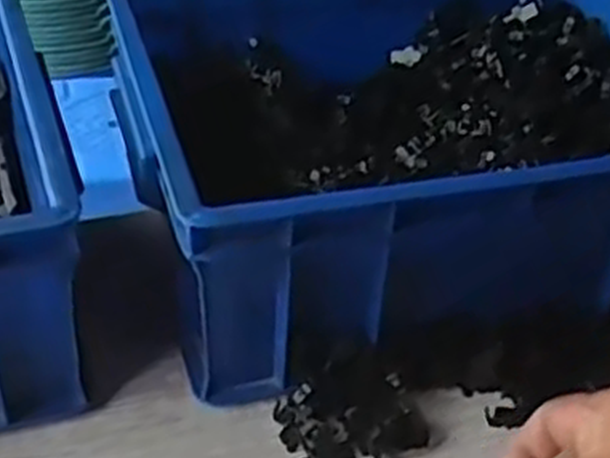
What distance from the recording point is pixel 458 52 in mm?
650

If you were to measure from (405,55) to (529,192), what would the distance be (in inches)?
9.05

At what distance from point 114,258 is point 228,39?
174 mm

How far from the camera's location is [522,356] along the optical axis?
0.512 m

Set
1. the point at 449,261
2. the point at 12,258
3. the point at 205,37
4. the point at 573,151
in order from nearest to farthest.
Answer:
the point at 12,258, the point at 449,261, the point at 573,151, the point at 205,37

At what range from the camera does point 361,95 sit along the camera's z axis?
65.2cm

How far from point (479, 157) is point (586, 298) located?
0.101m

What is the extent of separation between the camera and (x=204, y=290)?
45.4 centimetres

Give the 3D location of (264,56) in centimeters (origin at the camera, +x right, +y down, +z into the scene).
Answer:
(-2.5, -11.2, 63.7)

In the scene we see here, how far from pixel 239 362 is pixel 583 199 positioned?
7.67 inches

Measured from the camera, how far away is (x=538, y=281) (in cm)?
50.0

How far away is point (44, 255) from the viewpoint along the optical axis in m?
0.429

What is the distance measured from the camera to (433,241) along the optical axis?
475 millimetres

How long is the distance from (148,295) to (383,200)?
0.605 ft

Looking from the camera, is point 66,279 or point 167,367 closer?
point 66,279

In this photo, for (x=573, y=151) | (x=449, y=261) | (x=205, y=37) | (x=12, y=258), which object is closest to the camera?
(x=12, y=258)

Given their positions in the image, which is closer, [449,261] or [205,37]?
[449,261]

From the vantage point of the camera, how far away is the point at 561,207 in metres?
0.481

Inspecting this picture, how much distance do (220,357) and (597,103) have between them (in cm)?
28.9

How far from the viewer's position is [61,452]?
18.77 inches

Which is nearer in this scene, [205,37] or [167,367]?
[167,367]

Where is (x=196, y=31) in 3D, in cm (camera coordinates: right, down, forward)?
(-6.9, -12.6, 63.0)

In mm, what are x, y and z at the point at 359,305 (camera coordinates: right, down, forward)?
(28, 38, 484)
